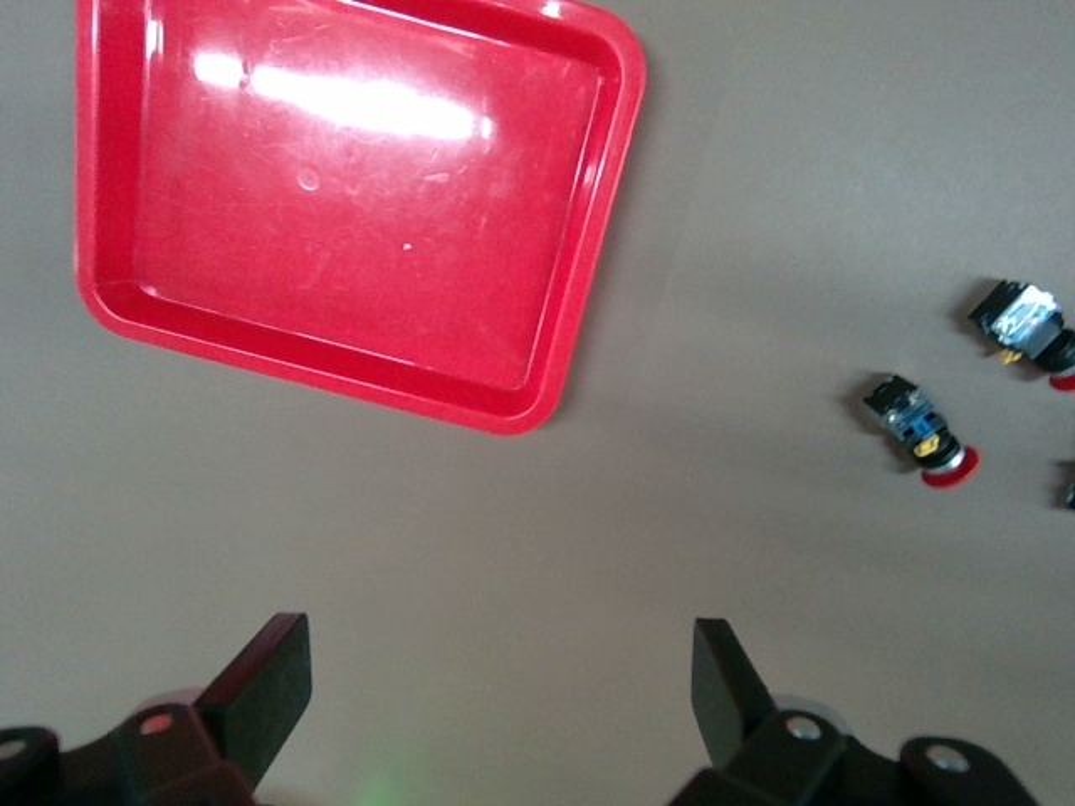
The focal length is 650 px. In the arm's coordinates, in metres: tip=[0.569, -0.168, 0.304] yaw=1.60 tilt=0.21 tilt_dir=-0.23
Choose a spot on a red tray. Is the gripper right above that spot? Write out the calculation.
Red tray: pixel (345, 197)
Going straight down, the gripper lands at: (550, 381)
Offset right in the picture: about -0.135 m
Offset up in the picture: about 0.120 m
Picture right, in the arm's axes = (cos(yaw), sin(yaw)) = (cos(1.60), sin(1.60)) = (-0.029, 1.000)
Picture up, in the arm's axes = (-sin(yaw), cos(yaw)) = (-1.000, -0.029)
Move = offset right * picture right + offset up * picture up = -0.135 * (-0.029, 1.000) + 0.120 * (-1.000, -0.029) = (-0.116, -0.138) m
Goal = tip + move = (0.569, -0.168) + (-0.116, -0.138) = (0.453, -0.306) m
Length of the move = sqrt((-0.116)^2 + (-0.138)^2) = 0.180 m
Lined up (within 0.02 m)? 0.180 >= 0.02, so no
